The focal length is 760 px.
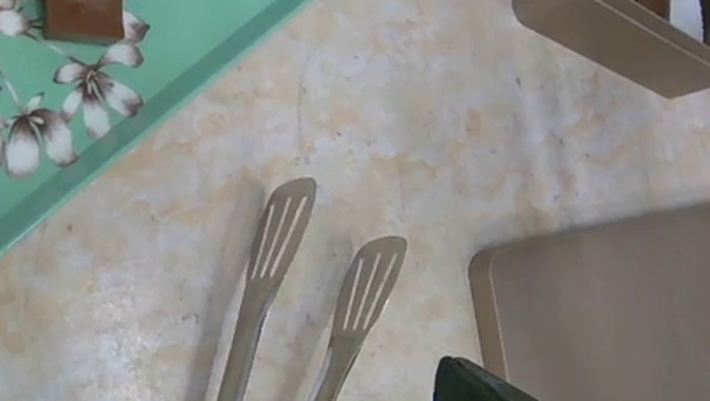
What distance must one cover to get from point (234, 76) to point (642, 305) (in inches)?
14.58

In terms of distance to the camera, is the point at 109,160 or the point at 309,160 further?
the point at 309,160

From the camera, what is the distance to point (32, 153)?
318 millimetres

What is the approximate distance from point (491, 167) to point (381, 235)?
11.1cm

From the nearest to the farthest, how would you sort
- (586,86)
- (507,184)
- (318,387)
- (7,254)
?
(7,254)
(318,387)
(507,184)
(586,86)

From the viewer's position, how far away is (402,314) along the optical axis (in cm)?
45.1

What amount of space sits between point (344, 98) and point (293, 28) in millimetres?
49

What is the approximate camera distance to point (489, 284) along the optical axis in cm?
48.2

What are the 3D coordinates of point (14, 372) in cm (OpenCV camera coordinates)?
(-14.5, 7.3, 30.0)

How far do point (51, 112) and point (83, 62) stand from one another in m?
0.030

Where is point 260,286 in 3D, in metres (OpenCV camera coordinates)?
(-0.048, 0.043, 0.375)

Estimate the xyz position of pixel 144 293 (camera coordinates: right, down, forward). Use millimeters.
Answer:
(-100, 43, 347)

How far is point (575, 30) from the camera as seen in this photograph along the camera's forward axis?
22.38 inches

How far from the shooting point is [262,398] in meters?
0.379

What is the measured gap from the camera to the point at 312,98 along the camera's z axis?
1.419 ft

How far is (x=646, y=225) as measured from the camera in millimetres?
619

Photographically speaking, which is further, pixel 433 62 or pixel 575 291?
pixel 575 291

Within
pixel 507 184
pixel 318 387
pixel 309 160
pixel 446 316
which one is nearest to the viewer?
pixel 318 387

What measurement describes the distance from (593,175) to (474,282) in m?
0.154

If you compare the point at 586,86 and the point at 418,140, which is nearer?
the point at 418,140

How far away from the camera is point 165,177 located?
365 mm

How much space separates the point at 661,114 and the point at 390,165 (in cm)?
29.7

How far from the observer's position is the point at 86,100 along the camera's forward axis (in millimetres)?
339
